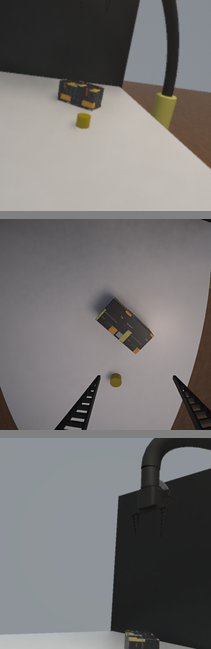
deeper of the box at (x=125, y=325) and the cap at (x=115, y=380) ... cap
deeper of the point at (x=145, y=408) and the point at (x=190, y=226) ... point at (x=145, y=408)
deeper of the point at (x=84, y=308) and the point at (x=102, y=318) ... point at (x=84, y=308)
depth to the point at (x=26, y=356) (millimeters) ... 472
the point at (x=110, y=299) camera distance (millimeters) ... 403
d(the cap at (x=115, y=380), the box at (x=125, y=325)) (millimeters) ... 179
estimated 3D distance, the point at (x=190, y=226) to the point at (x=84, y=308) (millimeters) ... 384
